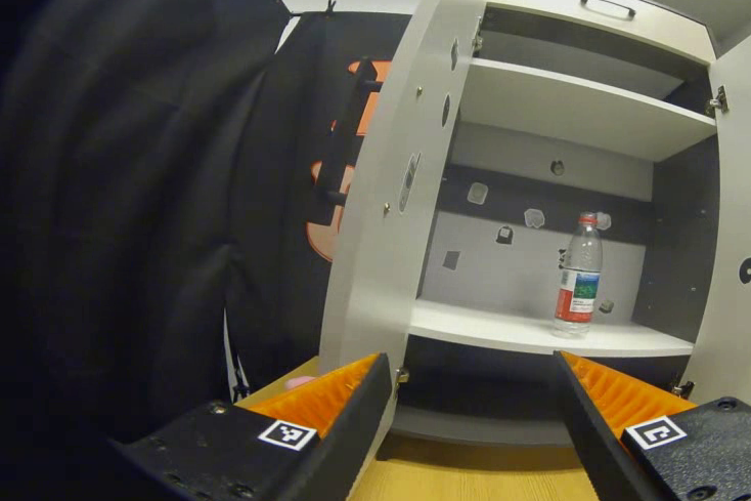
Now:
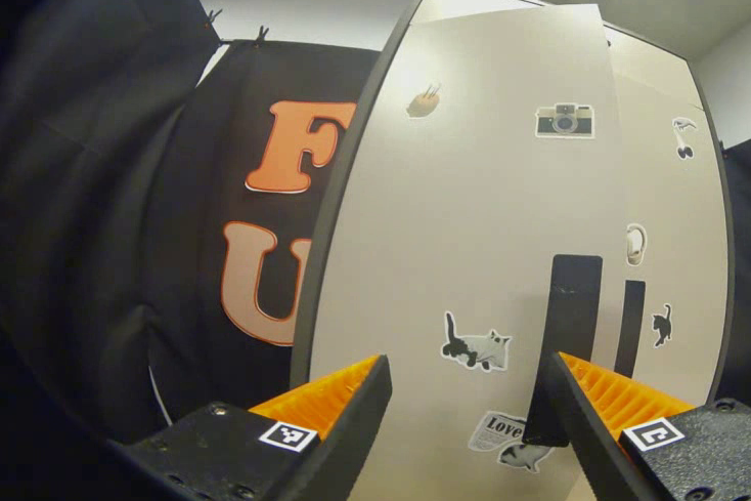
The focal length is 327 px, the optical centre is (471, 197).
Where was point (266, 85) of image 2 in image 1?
[340, 50]
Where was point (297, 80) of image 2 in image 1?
[369, 44]
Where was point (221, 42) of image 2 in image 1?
[292, 15]
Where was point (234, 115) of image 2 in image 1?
[314, 76]
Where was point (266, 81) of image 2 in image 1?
[340, 46]
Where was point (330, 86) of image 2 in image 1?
hidden
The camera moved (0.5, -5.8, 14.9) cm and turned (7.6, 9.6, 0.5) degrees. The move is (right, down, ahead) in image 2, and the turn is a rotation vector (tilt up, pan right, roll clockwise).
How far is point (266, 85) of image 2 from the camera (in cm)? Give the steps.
Same point in image 1: (340, 50)
Lens distortion: too large to triangulate
Depth by eye ≈ 77.4 cm
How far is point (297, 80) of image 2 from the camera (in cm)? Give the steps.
Same point in image 1: (369, 44)
Lens distortion: too large to triangulate
Depth by eye ≈ 79.5 cm
